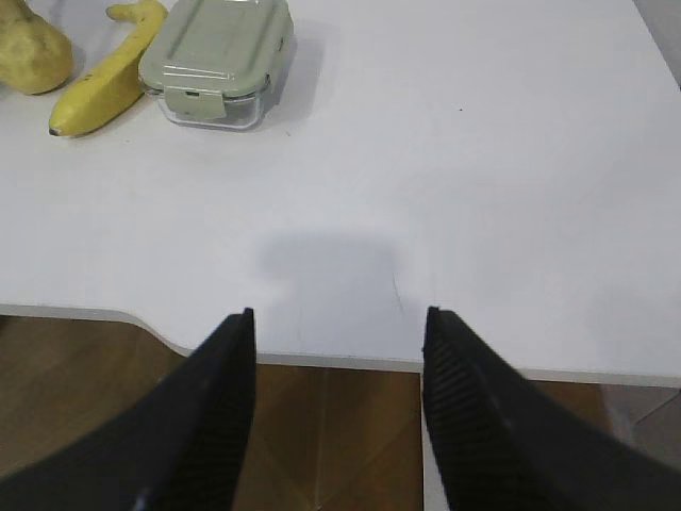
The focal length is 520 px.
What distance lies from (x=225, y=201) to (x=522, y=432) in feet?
1.168

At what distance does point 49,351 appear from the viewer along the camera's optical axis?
1.228m

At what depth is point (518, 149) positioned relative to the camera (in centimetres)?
44.3

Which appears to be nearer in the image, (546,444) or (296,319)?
(546,444)

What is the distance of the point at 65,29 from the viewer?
52.7cm

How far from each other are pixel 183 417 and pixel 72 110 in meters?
0.410

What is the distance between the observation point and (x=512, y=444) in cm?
7.0

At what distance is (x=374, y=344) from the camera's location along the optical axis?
33.9cm

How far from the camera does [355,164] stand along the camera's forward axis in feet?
1.411

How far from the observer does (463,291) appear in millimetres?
363

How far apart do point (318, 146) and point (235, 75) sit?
88 mm

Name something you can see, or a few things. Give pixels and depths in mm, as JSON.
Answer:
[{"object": "lunch box", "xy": [218, 59], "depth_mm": 411}]

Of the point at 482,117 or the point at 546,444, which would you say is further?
the point at 482,117

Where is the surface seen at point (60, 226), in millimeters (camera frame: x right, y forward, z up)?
(-208, 387, 7)

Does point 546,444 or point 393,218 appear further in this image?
point 393,218

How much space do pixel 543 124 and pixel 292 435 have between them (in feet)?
2.960

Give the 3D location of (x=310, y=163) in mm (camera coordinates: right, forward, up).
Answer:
(-27, 430, 60)

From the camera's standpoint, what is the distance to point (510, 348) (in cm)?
33.9
